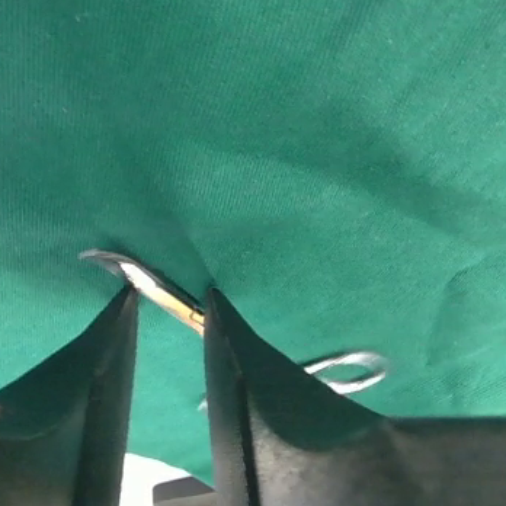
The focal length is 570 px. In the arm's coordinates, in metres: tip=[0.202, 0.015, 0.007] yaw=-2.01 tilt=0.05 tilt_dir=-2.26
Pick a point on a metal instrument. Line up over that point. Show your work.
Metal instrument: at (162, 291)
Going straight down, the gripper lands at: (169, 300)
Offset right in the picture ≈ -0.002 m
Offset up in the picture ≈ 0.008 m
Picture right, in the arm's axes = (cos(yaw), sin(yaw)) = (cos(-2.01), sin(-2.01)) = (-0.425, -0.905)
Picture up, in the arm's axes = (-sin(yaw), cos(yaw)) = (0.905, -0.425)
Move = offset right × picture right + offset up × picture up = -0.002 × (-0.425, -0.905) + 0.008 × (0.905, -0.425) = (0.008, -0.002) m
Target = tip + move = (0.202, 0.015) + (0.008, -0.002) = (0.210, 0.013) m
Distance to move = √(0.008² + (-0.002)²) = 0.008 m
Lined up before moving (within 0.02 m)? 0.008 < 0.02, so yes
